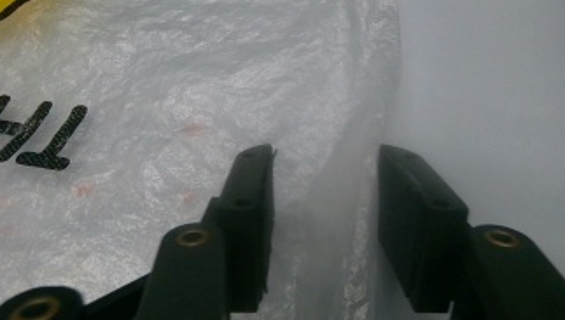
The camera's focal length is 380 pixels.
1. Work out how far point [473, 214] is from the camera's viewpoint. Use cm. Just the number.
10.5
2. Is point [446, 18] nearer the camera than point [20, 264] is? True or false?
False.
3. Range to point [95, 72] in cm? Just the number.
13.7
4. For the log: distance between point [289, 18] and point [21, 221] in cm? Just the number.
10.6
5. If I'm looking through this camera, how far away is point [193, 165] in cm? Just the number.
10.4
